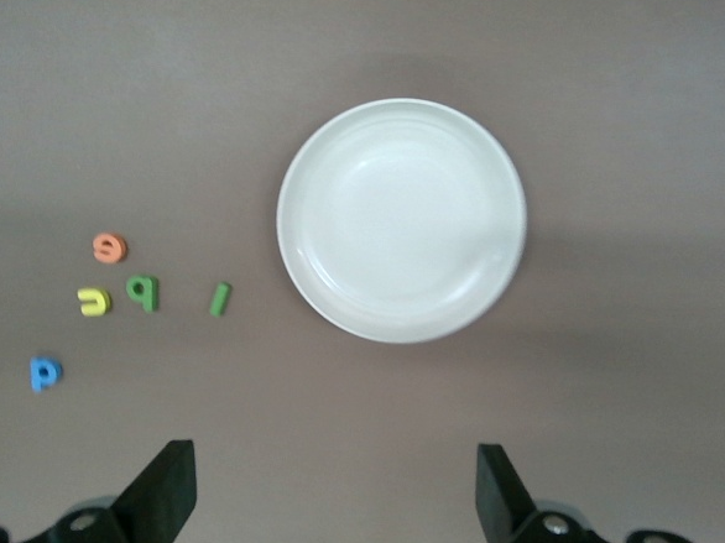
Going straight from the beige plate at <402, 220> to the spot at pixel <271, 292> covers 13.4 centimetres.
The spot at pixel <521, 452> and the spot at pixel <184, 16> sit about 48.3 centimetres from each other.
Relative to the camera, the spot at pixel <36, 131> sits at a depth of 41.0 centimetres.
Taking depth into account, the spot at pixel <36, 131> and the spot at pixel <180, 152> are 12.4 centimetres apart.
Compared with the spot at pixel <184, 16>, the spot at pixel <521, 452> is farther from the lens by 7.8 centimetres.
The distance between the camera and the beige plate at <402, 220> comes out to 40.5 centimetres.
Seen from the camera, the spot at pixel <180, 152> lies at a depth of 40.6 centimetres.
